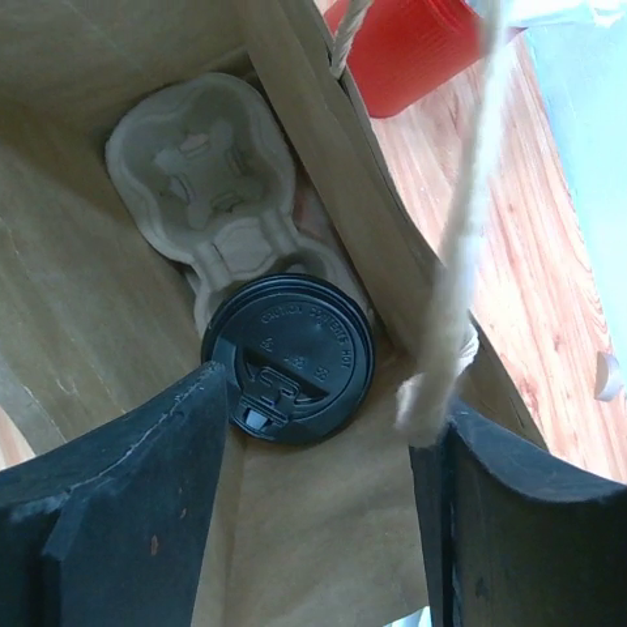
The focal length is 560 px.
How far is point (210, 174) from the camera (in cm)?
34.9
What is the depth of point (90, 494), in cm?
7.0
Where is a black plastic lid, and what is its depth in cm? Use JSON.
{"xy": [288, 333], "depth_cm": 27.7}
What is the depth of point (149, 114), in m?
0.331
